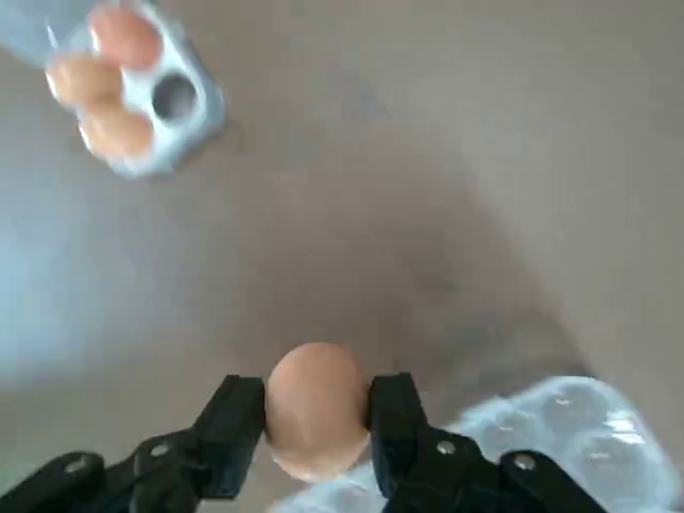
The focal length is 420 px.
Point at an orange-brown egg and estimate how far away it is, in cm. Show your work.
Location: (314, 403)
Edges: (316, 343), (316, 481)
Size in pixels = 481 - 343 = 138 px
Real size ≈ 4.3 cm
Distance from the camera = focal length * real size / size in pixels = 420 * 4.3 / 138 = 13.1 cm
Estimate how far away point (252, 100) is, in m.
0.325
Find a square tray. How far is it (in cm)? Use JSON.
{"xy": [139, 92], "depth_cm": 31.7}
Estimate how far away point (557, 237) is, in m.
0.287
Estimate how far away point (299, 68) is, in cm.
31.1
